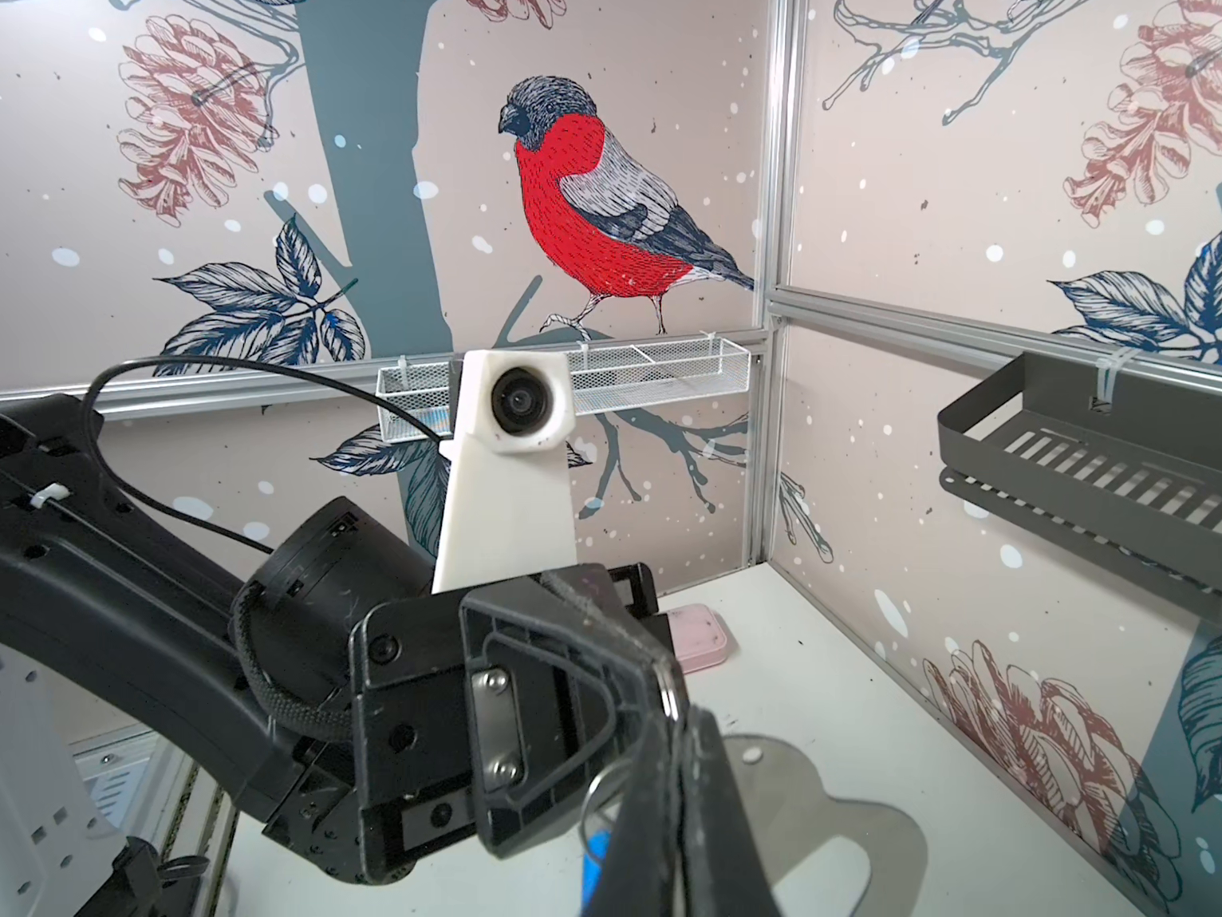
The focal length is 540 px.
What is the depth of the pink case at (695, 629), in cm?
70.0
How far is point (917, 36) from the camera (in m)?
0.57
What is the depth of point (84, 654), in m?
0.22
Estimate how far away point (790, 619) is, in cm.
78.5
